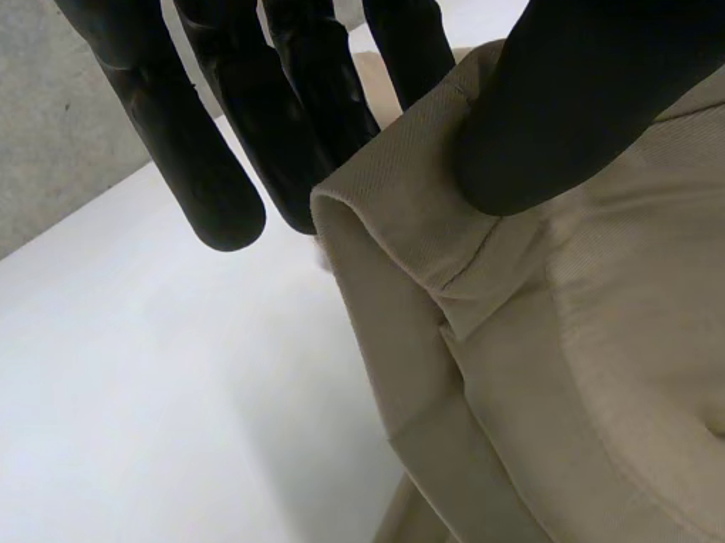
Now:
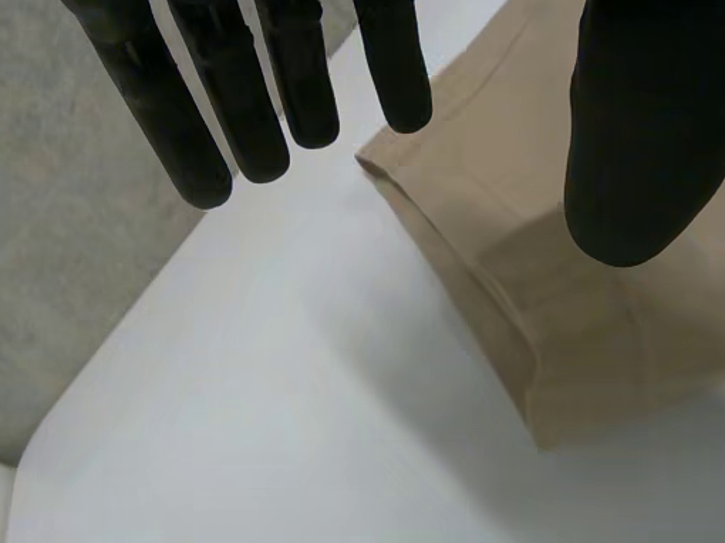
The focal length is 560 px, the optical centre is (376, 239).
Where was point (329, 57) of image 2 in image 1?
hidden
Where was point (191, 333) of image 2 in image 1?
[37, 290]
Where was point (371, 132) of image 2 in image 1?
hidden
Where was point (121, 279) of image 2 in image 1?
out of view
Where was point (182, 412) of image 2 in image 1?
[6, 345]
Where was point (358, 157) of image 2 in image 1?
hidden
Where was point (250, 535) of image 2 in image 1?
[21, 426]
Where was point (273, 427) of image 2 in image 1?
[67, 361]
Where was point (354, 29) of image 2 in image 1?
hidden
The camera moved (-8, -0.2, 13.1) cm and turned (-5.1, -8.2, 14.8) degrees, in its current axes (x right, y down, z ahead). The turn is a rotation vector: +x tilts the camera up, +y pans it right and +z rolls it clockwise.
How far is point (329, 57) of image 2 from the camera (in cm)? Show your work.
In image 1: hidden, so can't triangulate
Estimated depth ≈ 57.8 cm
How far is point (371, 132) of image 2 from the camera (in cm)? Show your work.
In image 1: hidden, so can't triangulate
Estimated depth ≈ 39.9 cm
